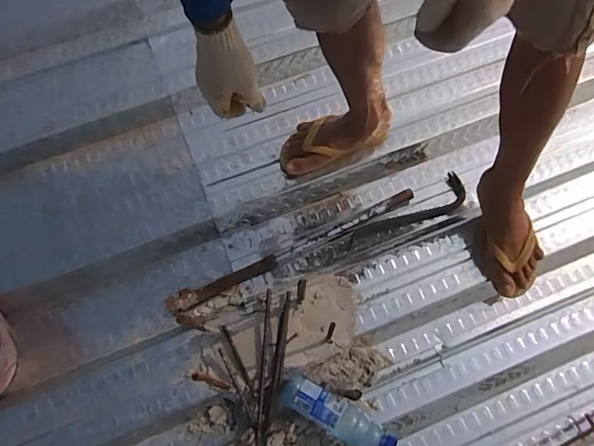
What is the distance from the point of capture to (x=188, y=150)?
1.025 metres

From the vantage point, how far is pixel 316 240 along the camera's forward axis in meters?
0.949

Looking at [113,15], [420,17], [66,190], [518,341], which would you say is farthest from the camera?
[113,15]

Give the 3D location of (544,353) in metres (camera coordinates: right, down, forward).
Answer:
(0.485, 0.256, 0.890)

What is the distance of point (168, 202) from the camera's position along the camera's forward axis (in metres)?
0.957

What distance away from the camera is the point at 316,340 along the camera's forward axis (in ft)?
2.796

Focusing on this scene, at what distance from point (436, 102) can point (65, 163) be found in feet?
2.794

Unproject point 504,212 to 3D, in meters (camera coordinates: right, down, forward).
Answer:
(0.376, -0.020, 0.822)

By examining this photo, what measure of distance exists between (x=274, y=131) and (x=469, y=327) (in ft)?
1.961

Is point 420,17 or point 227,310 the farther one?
point 227,310

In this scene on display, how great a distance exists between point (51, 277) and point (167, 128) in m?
0.405

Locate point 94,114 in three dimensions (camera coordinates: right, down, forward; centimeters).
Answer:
(-45.0, -24.2, 100.9)

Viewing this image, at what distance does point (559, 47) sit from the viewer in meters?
0.530

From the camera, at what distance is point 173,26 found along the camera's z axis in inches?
45.26

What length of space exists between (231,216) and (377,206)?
0.311 meters

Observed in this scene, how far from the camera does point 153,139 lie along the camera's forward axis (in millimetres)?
1038

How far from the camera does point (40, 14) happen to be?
1.112m

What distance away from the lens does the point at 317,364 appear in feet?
2.882

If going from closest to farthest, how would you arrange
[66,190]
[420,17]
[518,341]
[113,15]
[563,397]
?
[420,17]
[563,397]
[518,341]
[66,190]
[113,15]

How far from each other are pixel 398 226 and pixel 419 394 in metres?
0.340

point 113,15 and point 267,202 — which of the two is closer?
point 267,202

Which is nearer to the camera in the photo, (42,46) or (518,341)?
(518,341)

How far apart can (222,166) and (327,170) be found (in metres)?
0.224
